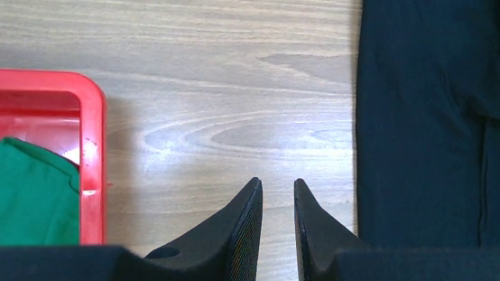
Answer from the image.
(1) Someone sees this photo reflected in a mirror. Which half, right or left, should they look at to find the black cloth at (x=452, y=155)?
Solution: left
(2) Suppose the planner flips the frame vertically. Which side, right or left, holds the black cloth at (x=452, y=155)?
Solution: right
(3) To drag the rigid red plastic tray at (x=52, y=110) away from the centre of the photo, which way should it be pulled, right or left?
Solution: left
